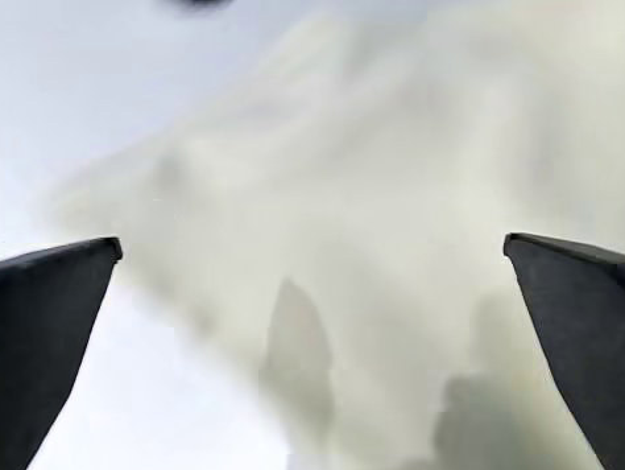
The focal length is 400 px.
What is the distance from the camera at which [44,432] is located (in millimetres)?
77

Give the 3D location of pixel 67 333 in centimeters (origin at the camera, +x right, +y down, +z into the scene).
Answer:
(-5.0, 2.0, 8.6)

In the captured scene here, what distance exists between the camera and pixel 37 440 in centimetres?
7.5

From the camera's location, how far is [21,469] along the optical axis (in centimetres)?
7.1

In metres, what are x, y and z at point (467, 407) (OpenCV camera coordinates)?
(0.052, 0.058, 0.130)

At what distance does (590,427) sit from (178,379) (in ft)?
0.447

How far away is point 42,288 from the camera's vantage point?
0.078m

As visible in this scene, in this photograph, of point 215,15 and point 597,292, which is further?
point 215,15

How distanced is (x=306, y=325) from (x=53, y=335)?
3.50 inches

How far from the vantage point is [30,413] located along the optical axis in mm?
74

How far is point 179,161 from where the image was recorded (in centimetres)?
21.2

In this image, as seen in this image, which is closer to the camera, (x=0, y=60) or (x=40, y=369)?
(x=40, y=369)

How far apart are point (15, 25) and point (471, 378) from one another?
373 millimetres

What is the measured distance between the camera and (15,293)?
0.229ft

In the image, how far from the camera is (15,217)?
0.217m

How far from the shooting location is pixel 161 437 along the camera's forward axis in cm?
15.0

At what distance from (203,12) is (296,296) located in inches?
8.25

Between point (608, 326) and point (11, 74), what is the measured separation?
345 millimetres

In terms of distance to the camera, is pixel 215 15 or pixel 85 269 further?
pixel 215 15

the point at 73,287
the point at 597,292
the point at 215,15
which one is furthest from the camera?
the point at 215,15

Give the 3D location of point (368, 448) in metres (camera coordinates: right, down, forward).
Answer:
(0.019, 0.072, 0.133)

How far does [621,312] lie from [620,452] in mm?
24

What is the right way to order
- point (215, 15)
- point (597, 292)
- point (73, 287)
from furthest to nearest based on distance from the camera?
point (215, 15) → point (73, 287) → point (597, 292)
